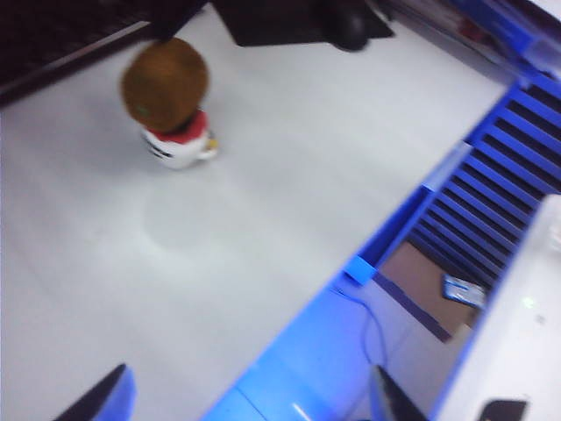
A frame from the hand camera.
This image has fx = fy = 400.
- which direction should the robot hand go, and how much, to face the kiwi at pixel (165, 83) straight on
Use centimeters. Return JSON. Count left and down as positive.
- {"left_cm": 7.6, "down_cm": -2.4}
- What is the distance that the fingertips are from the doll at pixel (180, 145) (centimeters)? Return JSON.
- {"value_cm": 25.7}
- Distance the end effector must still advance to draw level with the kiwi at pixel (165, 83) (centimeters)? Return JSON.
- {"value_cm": 21.2}
